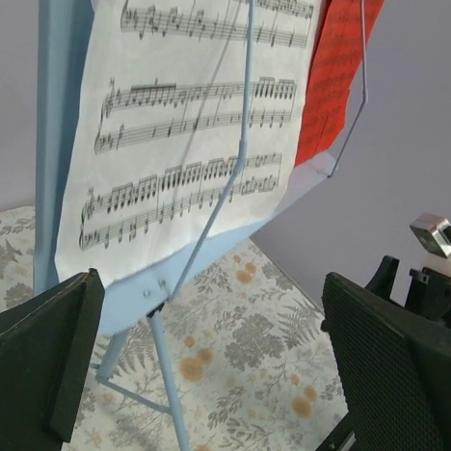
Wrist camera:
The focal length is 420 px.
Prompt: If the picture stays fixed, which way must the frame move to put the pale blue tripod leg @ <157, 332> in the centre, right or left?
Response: Left.

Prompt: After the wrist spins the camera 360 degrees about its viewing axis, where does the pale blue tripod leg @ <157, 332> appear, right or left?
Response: Left.

